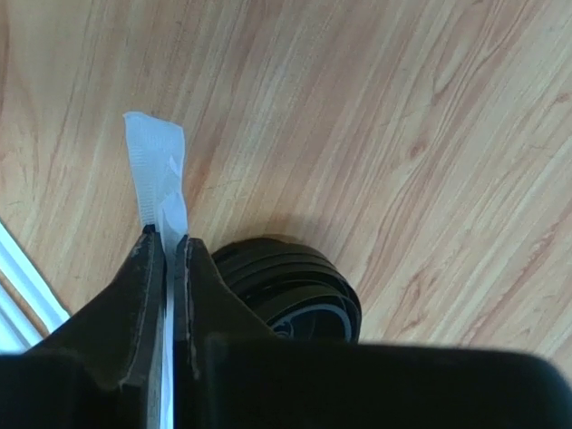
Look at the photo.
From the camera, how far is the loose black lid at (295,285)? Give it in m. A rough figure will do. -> 0.26 meters
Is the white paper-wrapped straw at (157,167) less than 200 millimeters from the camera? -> Yes
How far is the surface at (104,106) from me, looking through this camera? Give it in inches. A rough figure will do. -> 9 inches
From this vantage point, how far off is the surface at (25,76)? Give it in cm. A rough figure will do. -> 20 centimeters
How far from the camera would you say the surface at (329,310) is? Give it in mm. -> 276 millimeters
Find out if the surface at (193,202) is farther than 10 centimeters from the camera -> Yes
